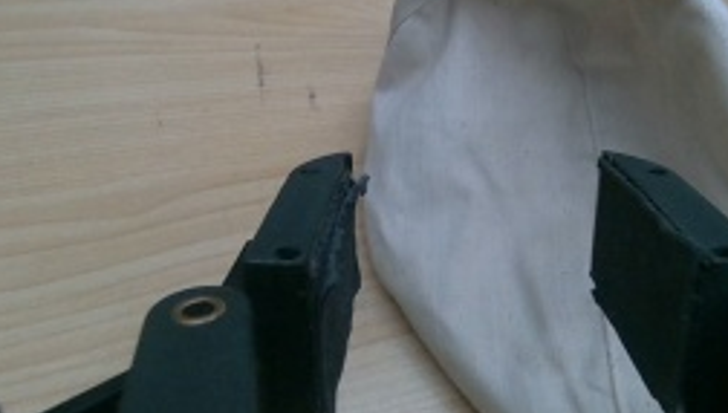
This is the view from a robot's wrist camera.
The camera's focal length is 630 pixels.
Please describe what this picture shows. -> The picture shows the two dark jaws of a gripper open above a pale, off-white piece of fabric lying on a light wood-patterned surface.
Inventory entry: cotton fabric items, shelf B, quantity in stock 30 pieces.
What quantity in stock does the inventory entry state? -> 30 pieces
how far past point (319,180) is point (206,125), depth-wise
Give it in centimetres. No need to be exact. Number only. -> 17
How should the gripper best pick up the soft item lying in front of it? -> It should pinch a loose fold of the fabric gently between its jaws and lift slowly.
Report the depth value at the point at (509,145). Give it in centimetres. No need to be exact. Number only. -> 21
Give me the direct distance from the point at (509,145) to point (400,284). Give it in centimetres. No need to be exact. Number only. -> 6
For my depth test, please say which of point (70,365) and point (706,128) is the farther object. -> point (70,365)
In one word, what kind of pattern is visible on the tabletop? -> Woodgrain
